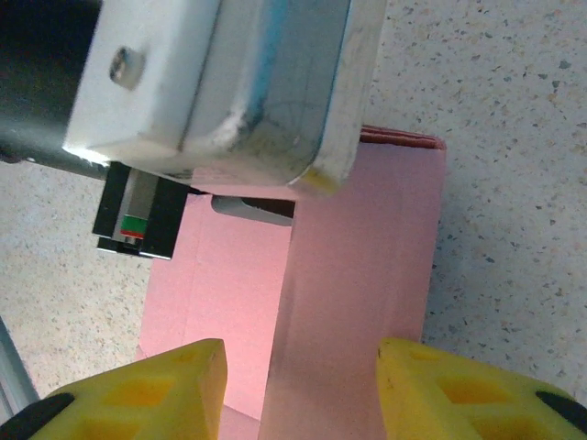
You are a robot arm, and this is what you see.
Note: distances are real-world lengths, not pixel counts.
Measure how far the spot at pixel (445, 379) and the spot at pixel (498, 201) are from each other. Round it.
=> Roughly 0.13 m.
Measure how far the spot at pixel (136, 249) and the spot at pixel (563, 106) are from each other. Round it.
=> Roughly 0.19 m.
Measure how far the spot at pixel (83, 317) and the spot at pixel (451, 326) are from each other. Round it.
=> Roughly 0.31 m.
